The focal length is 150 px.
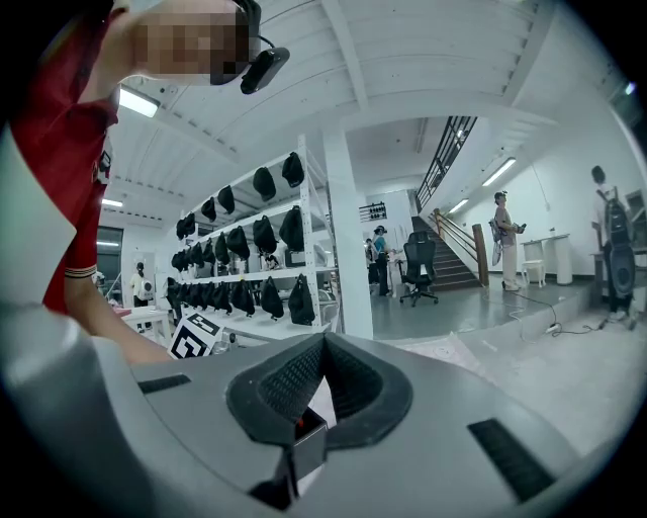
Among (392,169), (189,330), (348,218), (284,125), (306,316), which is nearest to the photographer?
(189,330)

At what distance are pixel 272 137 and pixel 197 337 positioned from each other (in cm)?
241.7

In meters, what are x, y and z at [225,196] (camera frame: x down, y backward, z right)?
(-0.514, -1.109, -0.840)

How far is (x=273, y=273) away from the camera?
0.966 metres

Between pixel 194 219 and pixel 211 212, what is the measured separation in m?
0.492

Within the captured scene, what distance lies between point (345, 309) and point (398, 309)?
1406 mm

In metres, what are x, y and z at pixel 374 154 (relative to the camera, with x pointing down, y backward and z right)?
(-3.987, -5.099, 1.891)

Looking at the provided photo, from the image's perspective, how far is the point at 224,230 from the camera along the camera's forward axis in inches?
46.01

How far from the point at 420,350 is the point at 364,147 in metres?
6.149

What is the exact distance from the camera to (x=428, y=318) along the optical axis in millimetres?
1627

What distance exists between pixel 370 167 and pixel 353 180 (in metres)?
5.537

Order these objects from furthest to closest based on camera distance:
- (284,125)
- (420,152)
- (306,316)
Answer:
1. (420,152)
2. (284,125)
3. (306,316)

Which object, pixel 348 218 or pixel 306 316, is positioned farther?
pixel 348 218

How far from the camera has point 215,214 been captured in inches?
49.80

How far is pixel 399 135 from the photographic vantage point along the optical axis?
417.7cm

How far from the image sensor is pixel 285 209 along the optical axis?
37.97 inches

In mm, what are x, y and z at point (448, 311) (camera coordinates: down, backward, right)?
(719, -1669, 1649)

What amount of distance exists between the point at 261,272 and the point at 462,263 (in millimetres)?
4243

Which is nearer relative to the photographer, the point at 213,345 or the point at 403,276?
the point at 213,345

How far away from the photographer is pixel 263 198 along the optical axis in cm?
105.4

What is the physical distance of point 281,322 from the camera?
1.055 meters

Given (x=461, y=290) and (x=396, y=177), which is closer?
(x=461, y=290)

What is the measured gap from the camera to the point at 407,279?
7.608 feet
